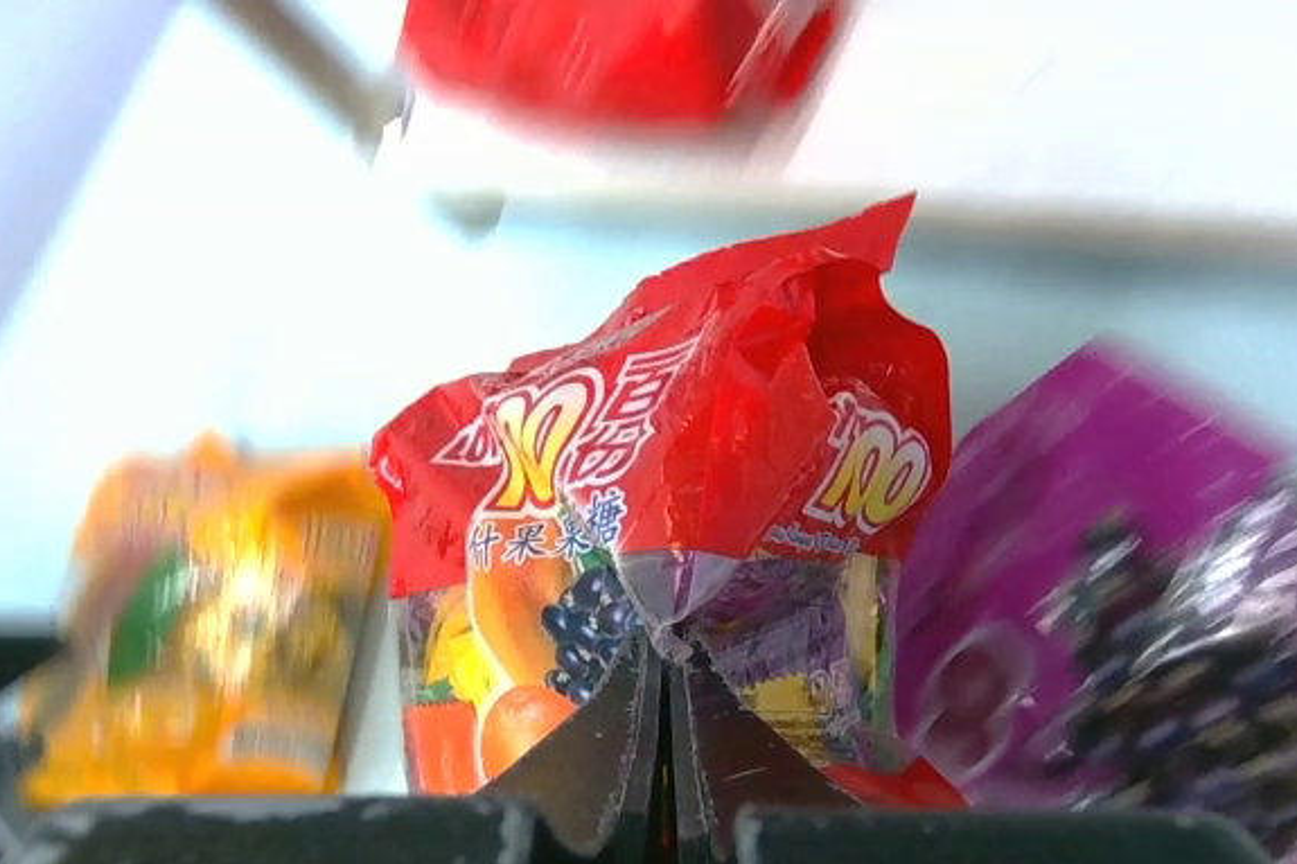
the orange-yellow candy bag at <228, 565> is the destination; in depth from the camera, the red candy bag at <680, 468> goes farther
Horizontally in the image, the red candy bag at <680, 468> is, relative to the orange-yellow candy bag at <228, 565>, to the right.
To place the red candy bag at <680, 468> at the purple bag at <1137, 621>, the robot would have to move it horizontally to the right in the image.
